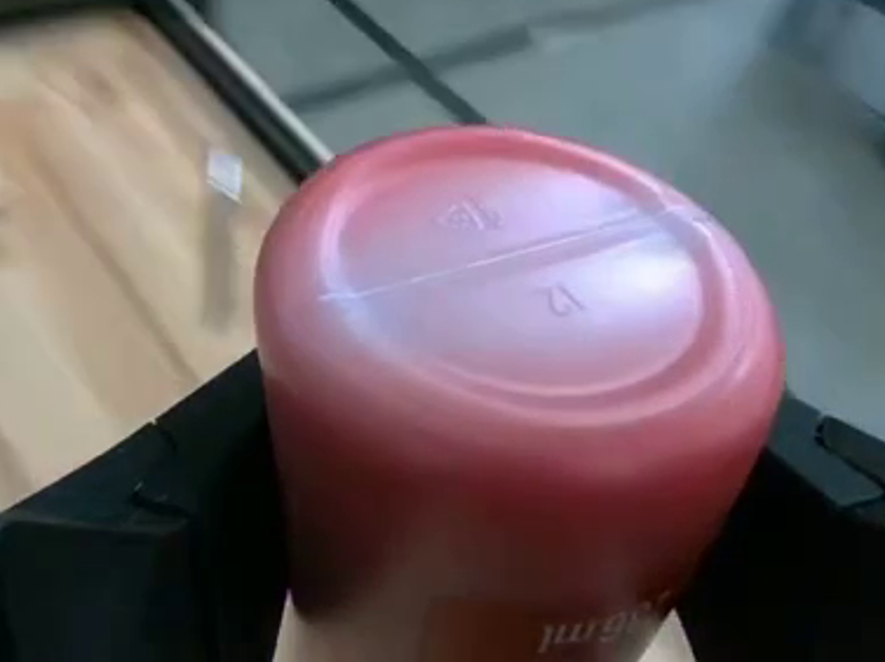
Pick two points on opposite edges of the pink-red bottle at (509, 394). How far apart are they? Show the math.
Real size ≈ 4.3 cm
Endpoints: (268, 394), (778, 394)
Size in the image = 778 − 268 = 510 px
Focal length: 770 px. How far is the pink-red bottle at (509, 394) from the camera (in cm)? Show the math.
Distance = focal length × real size / size in the image = 770 × 4.3 / 510 = 6.5 cm
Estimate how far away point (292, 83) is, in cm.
193.8
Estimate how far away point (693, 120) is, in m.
2.24
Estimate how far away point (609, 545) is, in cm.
5.9
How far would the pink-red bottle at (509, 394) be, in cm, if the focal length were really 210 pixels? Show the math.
Distance = focal length × real size / size in the image = 210 × 4.3 / 510 = 1.8 cm
